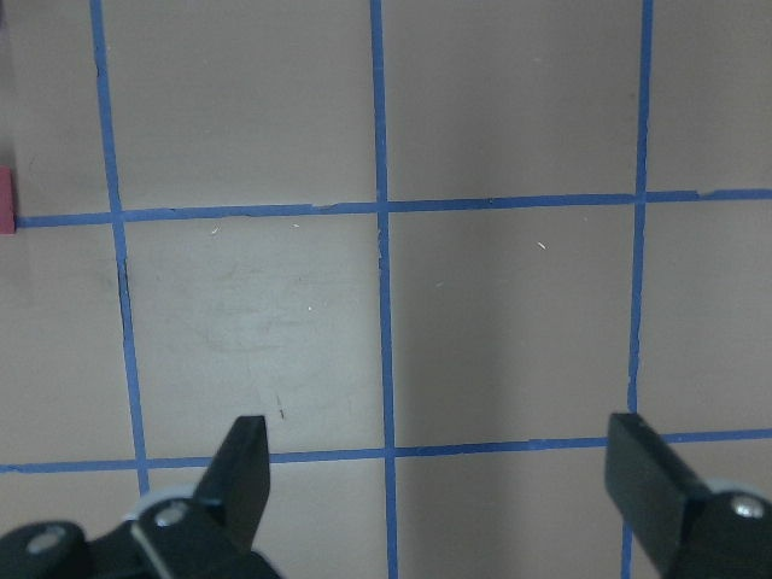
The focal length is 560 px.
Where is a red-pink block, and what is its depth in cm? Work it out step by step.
Pixel: (6, 200)
Edges: (7, 167), (7, 234)
Apparent size = 234 - 167 = 67 px
Actual size ≈ 6.0 cm
Depth = focal length × actual size / apparent size = 560 × 6.0 / 67 = 50.1 cm
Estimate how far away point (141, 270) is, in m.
0.521
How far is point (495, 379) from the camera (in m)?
0.550
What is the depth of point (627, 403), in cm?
55.9
